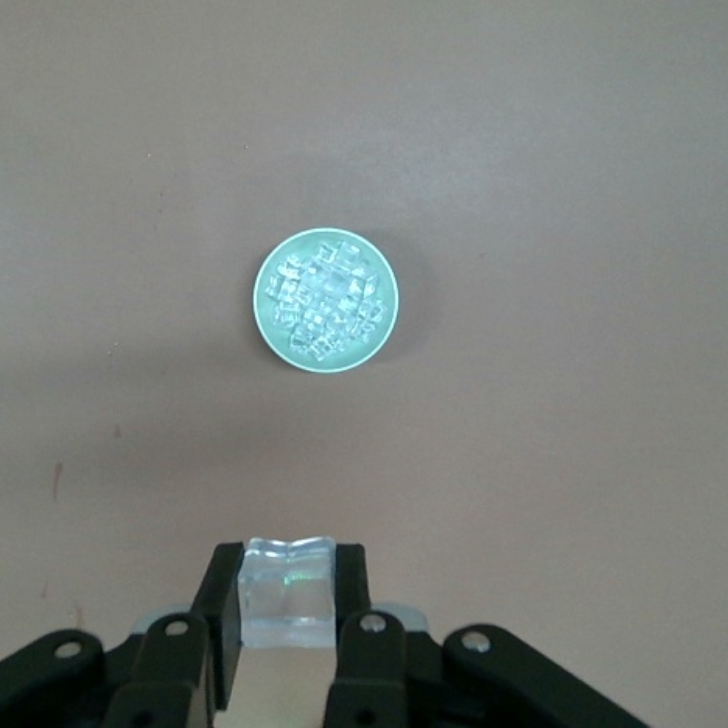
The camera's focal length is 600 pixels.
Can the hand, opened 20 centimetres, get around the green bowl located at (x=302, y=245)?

yep

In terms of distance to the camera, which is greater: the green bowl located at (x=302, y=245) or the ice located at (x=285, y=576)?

The green bowl is deeper.

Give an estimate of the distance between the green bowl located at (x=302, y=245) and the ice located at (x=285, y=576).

My estimate is 0.450 metres.

